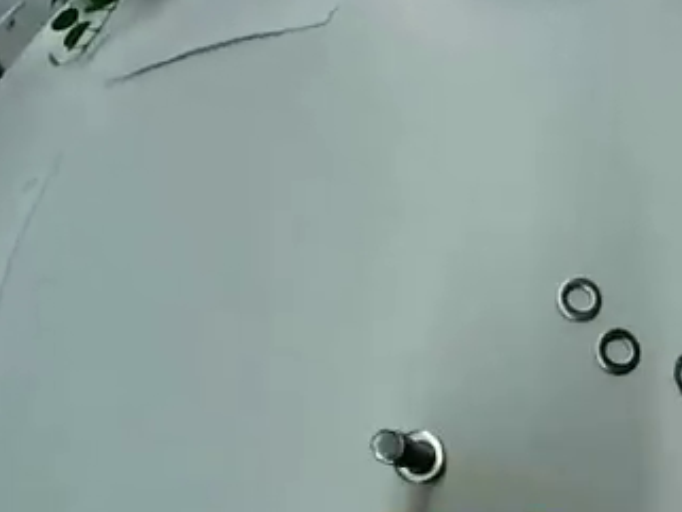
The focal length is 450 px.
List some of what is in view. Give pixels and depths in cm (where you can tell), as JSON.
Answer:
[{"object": "round white table", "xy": [279, 190], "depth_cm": 24.5}, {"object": "upright steel threaded stud", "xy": [419, 455]}]

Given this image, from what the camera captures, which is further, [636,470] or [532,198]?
[532,198]

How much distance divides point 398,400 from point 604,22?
0.299m

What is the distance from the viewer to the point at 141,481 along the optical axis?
18.7 centimetres

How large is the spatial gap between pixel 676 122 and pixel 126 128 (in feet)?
1.314

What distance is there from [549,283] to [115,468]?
0.231 m

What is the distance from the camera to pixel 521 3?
0.288m

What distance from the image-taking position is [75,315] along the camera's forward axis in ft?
0.836

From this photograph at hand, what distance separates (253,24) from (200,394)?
12.42 inches

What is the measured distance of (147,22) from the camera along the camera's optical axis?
473mm

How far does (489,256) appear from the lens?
0.190 m

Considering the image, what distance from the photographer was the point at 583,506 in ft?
0.419

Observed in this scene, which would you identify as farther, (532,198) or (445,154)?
(445,154)

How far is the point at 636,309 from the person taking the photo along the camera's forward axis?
6.20 inches

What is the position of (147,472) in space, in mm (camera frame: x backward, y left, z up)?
(-188, 101, -99)

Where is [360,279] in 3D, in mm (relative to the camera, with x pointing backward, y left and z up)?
(-203, -9, -10)

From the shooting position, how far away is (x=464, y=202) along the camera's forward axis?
8.16 inches

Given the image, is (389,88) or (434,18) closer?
(389,88)
